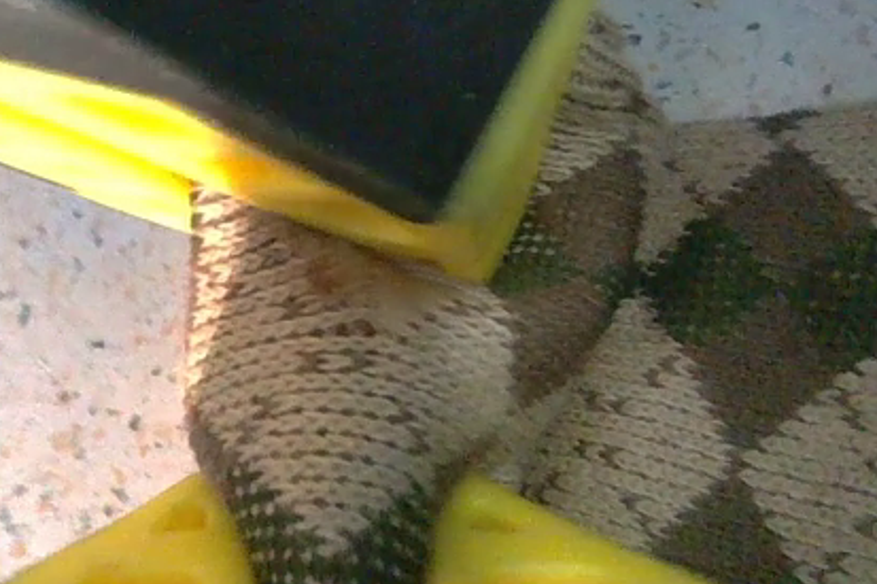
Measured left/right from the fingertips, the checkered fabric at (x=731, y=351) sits 1.9 in right.
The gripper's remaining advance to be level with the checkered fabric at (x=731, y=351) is 0.6 in.
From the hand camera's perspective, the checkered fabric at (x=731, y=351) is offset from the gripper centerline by 0.5 in up.
